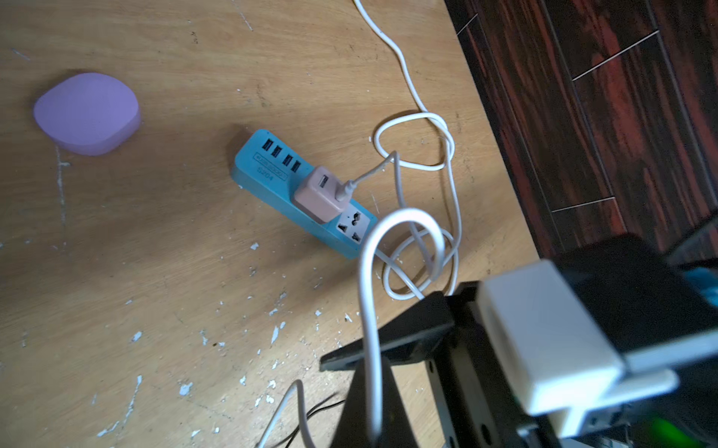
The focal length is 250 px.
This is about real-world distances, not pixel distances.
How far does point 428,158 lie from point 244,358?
363mm

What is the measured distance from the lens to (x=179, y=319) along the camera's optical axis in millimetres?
203

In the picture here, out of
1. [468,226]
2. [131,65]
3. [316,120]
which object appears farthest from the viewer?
[468,226]

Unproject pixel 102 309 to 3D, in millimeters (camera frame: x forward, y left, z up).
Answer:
(180, 191, -55)

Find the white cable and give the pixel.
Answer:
[367, 310]

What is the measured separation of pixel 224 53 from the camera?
265mm

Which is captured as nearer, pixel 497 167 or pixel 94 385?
pixel 94 385

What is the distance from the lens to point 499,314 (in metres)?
0.068

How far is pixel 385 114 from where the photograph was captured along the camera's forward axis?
1.261 ft

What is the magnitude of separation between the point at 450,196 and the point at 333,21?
0.309m

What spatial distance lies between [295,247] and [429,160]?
0.269 metres

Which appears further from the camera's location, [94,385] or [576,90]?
[576,90]

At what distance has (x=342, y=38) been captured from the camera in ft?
1.197

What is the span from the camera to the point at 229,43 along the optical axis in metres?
0.270

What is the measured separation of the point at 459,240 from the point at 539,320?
36.3cm

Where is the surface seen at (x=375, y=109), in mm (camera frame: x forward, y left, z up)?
(375, -12, 165)

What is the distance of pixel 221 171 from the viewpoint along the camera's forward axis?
24.1 centimetres

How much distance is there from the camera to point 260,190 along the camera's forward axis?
24.1 cm
